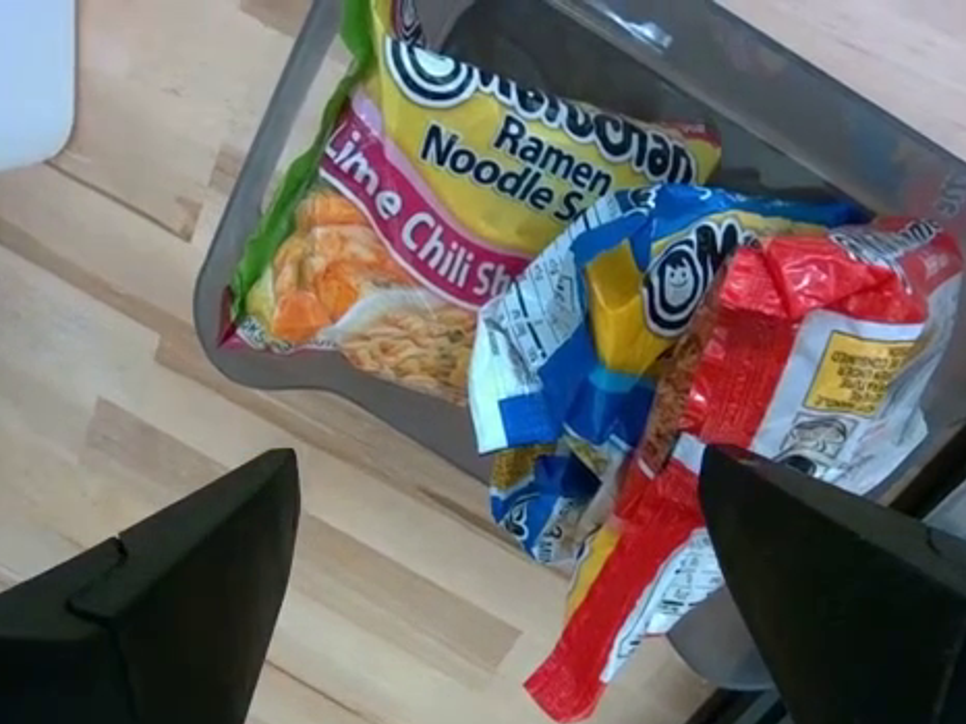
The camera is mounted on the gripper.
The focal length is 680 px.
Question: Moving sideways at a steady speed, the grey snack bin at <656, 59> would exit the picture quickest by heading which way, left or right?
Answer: right

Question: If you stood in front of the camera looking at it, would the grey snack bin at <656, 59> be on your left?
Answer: yes

